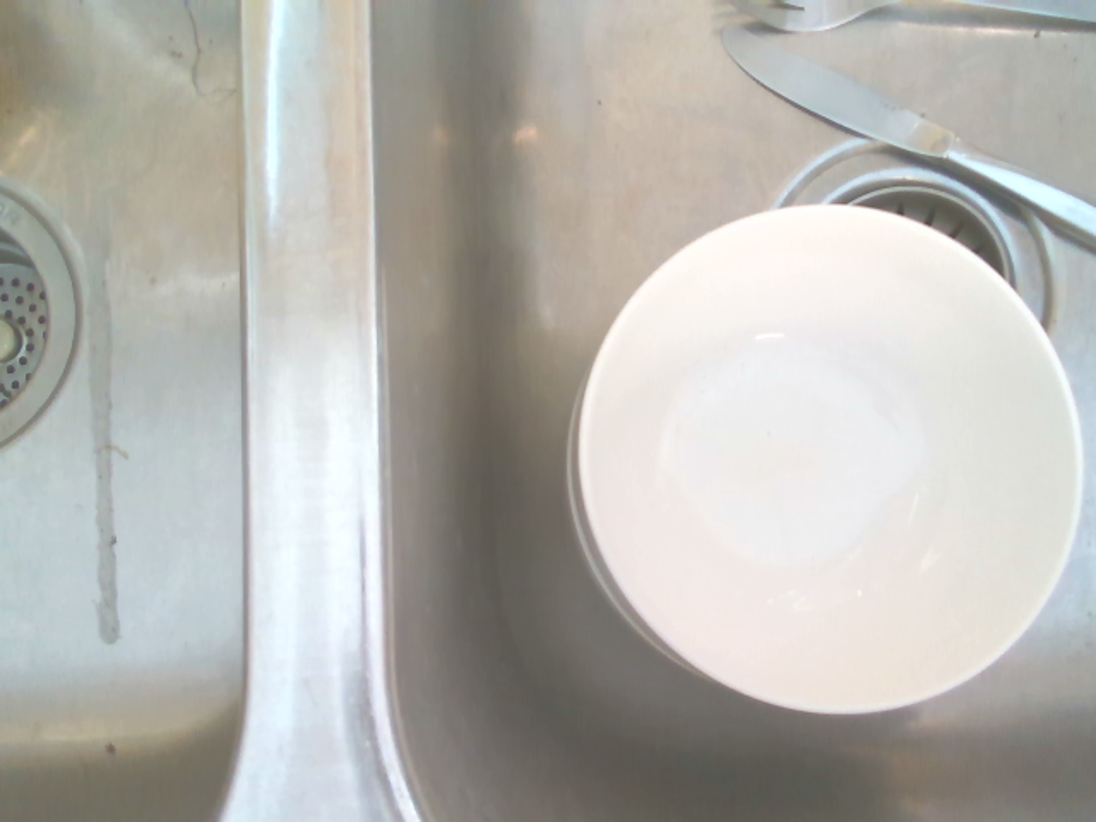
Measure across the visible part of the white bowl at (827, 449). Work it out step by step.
Real size: about 14.9 cm
Edge pixels: (739, 688), (924, 226)
Size in the image = sqrt((924 - 739)^2 + (688 - 226)^2) = 498 px
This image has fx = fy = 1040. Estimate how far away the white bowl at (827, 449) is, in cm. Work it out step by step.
Distance = focal length * real size / size in the image = 1040 * 14.9 / 498 = 31.1 cm
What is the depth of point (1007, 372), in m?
0.32
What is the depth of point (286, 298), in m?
0.21
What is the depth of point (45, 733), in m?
0.40
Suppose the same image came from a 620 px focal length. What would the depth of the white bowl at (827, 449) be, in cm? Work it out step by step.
Distance = focal length * real size / size in the image = 620 * 14.9 / 498 = 18.6 cm
